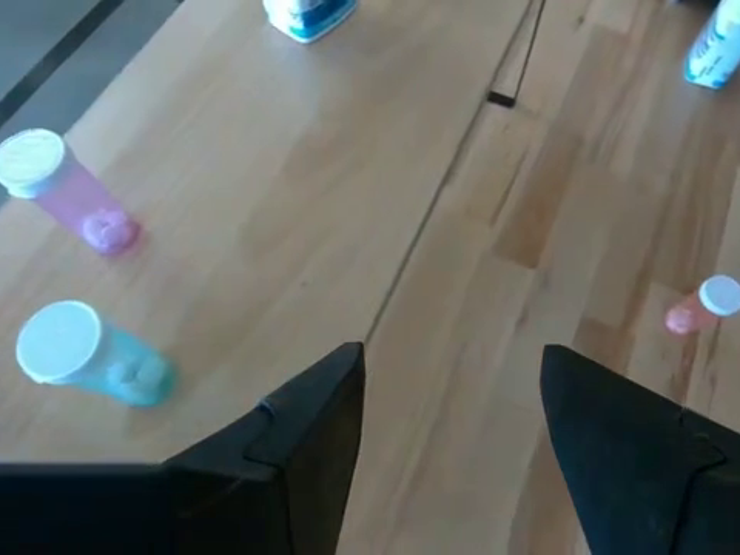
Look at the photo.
1. Estimate the real-world distance between the pink bottle at (67, 191) and the teal bottle at (91, 353).
1. 8 centimetres 2. 4 centimetres 3. 26 centimetres 4. 14 centimetres
1.
2. Estimate the real-world distance between the surface at (252, 65) and the surface at (255, 312).
1. 10 centimetres 2. 15 centimetres 3. 7 centimetres
2.
3. Estimate the real-world distance between the surface at (165, 332) and the surface at (535, 159).
1. 33 centimetres 2. 7 centimetres 3. 3 centimetres 4. 16 centimetres
1.
4. Estimate the real-world distance between the surface at (737, 116) and the surface at (201, 188).
1. 47 centimetres 2. 74 centimetres
1.
5. How far is the pink bottle at (67, 191) from me, looking through this camera?
1. 21 centimetres 2. 38 centimetres 3. 70 centimetres 4. 129 centimetres
1.
